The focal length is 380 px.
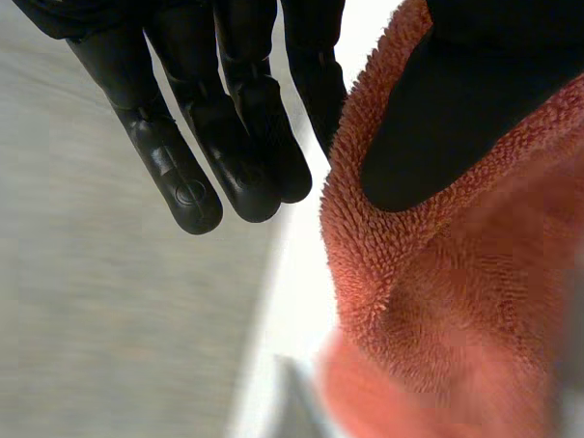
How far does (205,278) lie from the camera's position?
1.770 ft

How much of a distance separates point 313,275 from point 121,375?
28.5 cm

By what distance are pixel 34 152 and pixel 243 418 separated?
44.7cm

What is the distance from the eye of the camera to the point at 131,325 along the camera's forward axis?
0.498m

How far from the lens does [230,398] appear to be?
534 mm

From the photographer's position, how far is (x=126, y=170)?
51.7 cm

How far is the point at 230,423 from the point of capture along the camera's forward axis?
0.531 m

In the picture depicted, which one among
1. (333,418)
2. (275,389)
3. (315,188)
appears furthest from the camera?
(315,188)

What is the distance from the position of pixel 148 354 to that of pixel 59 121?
0.327 metres

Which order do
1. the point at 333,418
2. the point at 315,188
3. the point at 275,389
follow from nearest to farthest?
the point at 333,418
the point at 275,389
the point at 315,188

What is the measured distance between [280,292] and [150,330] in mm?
182

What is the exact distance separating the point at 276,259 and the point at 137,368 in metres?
0.241

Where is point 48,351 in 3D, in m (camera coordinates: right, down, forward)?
(-0.298, 0.163, 0.461)

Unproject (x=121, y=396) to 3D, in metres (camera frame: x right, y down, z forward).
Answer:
(-0.221, 0.229, 0.484)

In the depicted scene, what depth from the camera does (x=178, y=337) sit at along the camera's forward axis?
20.37 inches

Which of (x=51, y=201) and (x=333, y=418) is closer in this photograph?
(x=333, y=418)

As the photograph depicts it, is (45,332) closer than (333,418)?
No

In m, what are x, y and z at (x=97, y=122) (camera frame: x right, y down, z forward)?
(-0.261, -0.130, 0.510)

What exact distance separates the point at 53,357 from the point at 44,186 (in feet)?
0.698

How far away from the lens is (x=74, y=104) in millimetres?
502

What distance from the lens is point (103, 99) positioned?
0.517m

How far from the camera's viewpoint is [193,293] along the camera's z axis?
1.742 feet

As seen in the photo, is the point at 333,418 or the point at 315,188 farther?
the point at 315,188
